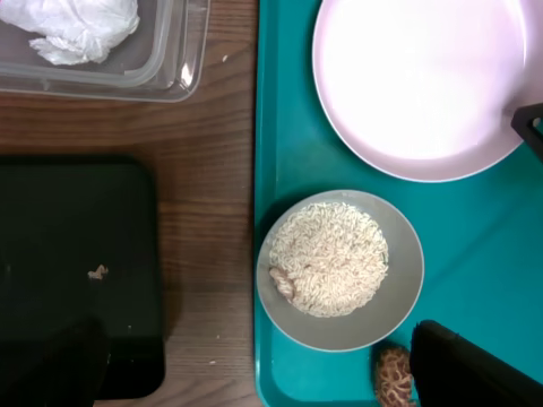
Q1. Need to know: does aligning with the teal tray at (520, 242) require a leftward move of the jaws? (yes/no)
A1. no

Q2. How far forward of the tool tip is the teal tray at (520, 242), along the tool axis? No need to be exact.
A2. about 8 inches

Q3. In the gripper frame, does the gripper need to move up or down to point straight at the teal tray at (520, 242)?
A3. down

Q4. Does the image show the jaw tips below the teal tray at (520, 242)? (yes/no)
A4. yes

